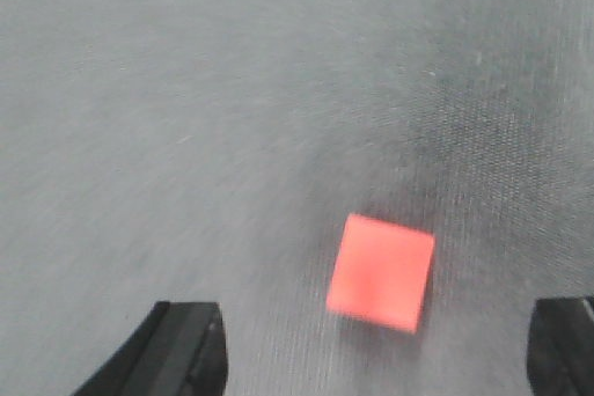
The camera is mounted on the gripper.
The magnetic block at <382, 269> sits 8.8 inches from the camera.
To fit around the magnetic block at <382, 269>, the fingers should spread 1.4 inches.
